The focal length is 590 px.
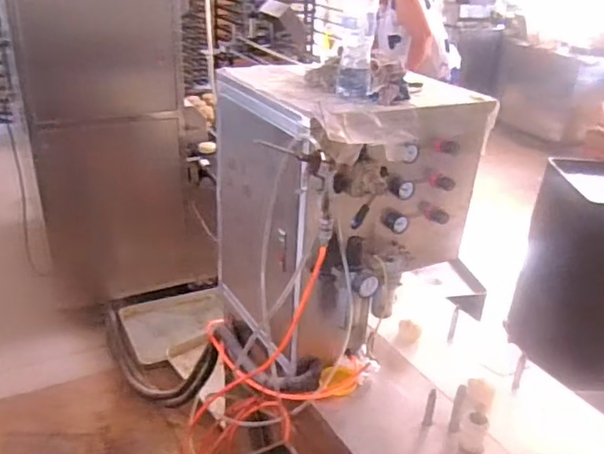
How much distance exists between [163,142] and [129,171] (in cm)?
20.7

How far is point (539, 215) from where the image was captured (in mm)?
2277

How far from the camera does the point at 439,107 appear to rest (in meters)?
1.197

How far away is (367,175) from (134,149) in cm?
175.5

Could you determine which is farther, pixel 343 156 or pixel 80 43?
pixel 80 43

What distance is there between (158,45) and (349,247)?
151.5 centimetres

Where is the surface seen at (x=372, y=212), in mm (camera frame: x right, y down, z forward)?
(151, -30, 1250)

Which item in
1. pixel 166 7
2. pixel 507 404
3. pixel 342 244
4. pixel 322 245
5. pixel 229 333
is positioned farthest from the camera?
pixel 166 7

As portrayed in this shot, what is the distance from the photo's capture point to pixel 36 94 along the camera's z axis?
7.493 ft

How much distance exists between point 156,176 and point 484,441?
1948 millimetres

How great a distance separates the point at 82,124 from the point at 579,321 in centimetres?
213.1

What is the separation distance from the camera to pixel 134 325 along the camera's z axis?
273.1 cm

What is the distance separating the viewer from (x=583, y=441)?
1.210m

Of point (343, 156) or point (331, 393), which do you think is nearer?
point (343, 156)

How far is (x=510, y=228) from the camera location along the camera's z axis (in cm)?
268.2

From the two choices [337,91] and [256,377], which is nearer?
[337,91]

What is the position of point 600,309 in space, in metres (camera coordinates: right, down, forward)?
(1.094, 0.303, 2.131)

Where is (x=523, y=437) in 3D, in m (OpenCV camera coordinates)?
(0.472, 0.447, 1.234)

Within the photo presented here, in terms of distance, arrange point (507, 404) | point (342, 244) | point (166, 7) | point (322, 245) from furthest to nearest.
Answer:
1. point (166, 7)
2. point (507, 404)
3. point (342, 244)
4. point (322, 245)

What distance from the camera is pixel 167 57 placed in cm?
234.4

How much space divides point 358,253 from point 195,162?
1.673 meters

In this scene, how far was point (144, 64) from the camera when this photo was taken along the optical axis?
234.6 centimetres

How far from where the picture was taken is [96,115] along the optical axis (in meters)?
2.442
